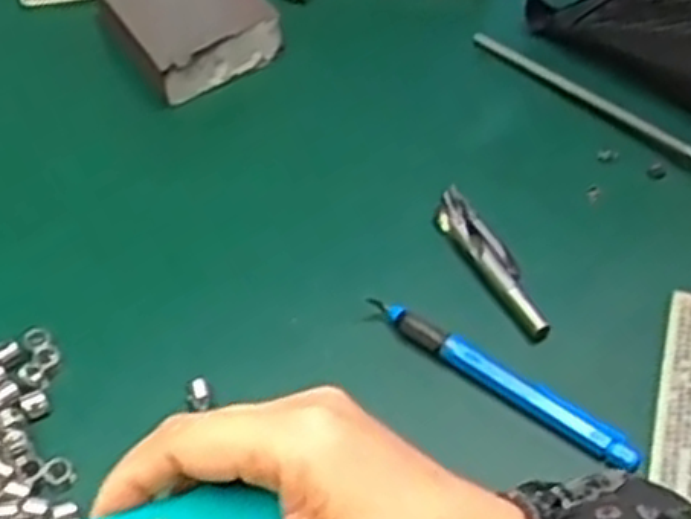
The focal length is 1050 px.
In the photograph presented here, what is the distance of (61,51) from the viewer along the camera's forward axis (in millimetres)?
567

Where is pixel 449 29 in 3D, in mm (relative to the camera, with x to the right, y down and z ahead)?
(55, -122, 568)

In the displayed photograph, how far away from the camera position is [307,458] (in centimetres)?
28.8

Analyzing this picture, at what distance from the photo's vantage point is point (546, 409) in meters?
0.410

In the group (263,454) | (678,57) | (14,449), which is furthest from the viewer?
(678,57)

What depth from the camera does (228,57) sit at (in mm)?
537

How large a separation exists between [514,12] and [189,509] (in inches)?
14.38

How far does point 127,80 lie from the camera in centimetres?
55.1

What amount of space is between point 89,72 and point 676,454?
349 mm

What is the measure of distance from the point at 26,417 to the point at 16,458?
0.021 m

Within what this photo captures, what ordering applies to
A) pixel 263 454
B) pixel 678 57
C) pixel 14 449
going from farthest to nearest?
1. pixel 678 57
2. pixel 14 449
3. pixel 263 454

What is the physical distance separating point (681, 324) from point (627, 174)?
0.292 ft

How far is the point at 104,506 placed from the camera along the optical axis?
0.993 ft

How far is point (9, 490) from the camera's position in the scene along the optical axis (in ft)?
1.271

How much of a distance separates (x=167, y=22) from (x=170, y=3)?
0.67 inches

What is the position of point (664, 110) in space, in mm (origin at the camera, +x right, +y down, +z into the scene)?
(159, -74, 523)

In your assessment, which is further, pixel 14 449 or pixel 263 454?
pixel 14 449

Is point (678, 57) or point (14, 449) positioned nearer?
point (14, 449)

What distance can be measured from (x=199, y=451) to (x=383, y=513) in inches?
2.16

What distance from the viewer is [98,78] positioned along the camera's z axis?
55.5 centimetres

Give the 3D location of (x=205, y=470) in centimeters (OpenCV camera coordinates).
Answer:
(-4.0, 6.0, 29.6)

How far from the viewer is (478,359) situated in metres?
0.420
